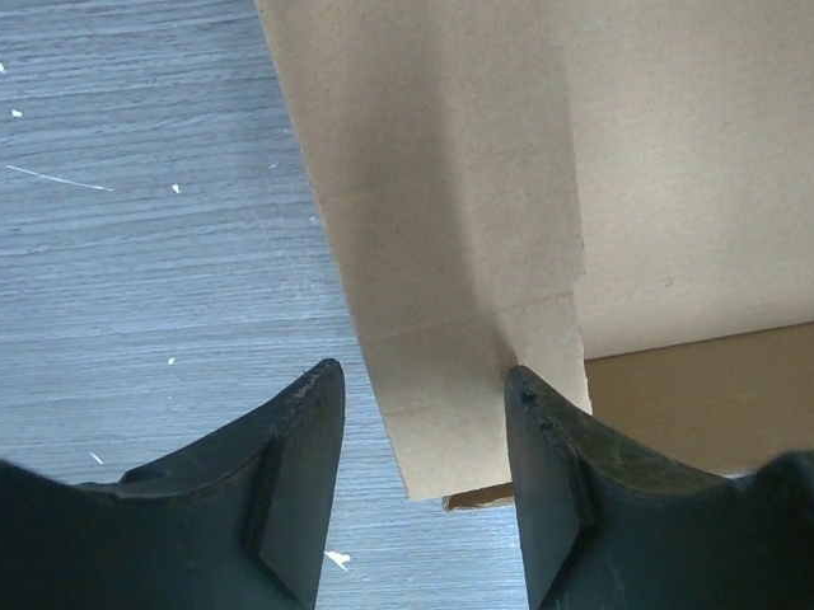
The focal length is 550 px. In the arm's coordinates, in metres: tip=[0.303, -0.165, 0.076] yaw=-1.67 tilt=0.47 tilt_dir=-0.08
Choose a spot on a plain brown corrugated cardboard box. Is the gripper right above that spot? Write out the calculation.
Plain brown corrugated cardboard box: at (733, 136)
Spot straight below the gripper: (421, 374)
Error right in the picture ≈ 0.102 m
Error up in the picture ≈ 0.057 m
Picture right, in the arm's axes = (cos(yaw), sin(yaw)) = (cos(-1.67), sin(-1.67)) = (-0.099, -0.995)
Picture up, in the arm's axes = (-sin(yaw), cos(yaw)) = (0.995, -0.099)
Move = error right * picture right + error up * picture up = 0.102 * (-0.099, -0.995) + 0.057 * (0.995, -0.099) = (0.047, -0.107) m
Target = tip + move = (0.303, -0.165) + (0.047, -0.107) = (0.350, -0.272) m
Length of the move = sqrt(0.047^2 + (-0.107)^2) = 0.117 m
Lined up (within 0.02 m)? 0.117 >= 0.02, so no
